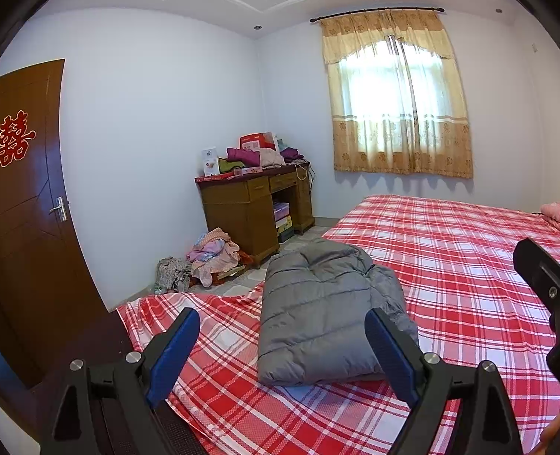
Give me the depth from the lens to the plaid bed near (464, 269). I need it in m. 0.46 meters
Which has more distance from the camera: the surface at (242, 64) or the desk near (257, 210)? The surface at (242, 64)
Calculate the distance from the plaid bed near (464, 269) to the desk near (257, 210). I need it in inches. 61 inches
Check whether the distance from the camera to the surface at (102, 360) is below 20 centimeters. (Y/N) N
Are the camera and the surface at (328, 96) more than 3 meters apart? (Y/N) N
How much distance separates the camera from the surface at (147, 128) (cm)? 149 centimeters
